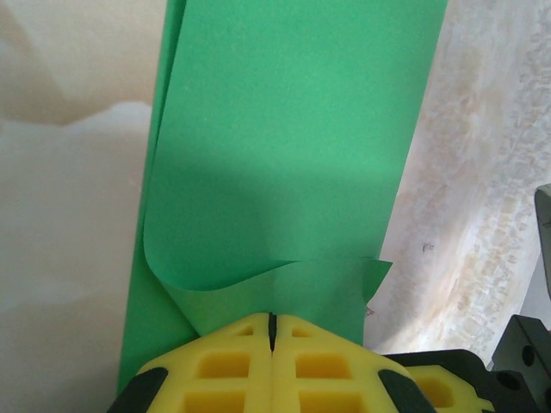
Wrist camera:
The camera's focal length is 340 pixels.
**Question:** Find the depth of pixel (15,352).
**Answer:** Roughly 54 mm.

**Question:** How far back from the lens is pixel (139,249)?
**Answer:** Pixel (139,249) sits about 64 mm away.

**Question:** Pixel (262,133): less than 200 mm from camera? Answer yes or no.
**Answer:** yes

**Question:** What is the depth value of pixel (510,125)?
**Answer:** About 209 mm.

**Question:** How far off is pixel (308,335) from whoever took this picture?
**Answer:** The depth is 78 mm.

